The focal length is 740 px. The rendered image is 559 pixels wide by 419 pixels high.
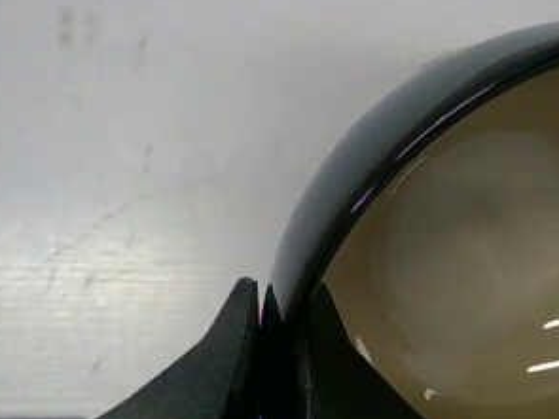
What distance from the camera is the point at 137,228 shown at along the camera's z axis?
1.185 ft

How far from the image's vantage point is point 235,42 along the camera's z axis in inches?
15.18

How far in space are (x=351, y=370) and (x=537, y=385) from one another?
92 mm

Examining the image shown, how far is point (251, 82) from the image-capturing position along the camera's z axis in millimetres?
382

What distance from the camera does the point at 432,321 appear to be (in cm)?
16.6

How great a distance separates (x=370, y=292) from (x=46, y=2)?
11.30 inches

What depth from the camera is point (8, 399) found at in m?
0.340

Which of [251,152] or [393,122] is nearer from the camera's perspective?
[393,122]

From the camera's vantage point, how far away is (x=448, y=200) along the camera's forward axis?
15.8 centimetres

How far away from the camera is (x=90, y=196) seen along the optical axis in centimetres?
36.2

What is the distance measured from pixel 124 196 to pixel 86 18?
95 millimetres

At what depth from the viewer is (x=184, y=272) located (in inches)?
14.14

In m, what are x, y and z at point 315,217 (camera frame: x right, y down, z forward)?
(0.006, 0.001, 0.118)

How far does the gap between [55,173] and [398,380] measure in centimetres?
24.4

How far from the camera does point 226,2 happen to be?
0.390 meters

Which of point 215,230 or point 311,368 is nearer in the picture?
point 311,368

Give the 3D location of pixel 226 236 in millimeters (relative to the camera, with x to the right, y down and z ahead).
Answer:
(-25, 13, 365)

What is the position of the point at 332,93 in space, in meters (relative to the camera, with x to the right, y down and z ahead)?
(0.028, -0.060, 0.385)

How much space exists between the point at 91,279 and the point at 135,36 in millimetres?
124

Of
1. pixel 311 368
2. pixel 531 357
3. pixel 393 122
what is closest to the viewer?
pixel 311 368

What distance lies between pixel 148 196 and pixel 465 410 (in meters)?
0.228

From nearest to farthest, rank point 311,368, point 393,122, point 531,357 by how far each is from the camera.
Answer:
1. point 311,368
2. point 393,122
3. point 531,357

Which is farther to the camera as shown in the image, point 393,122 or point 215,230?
point 215,230
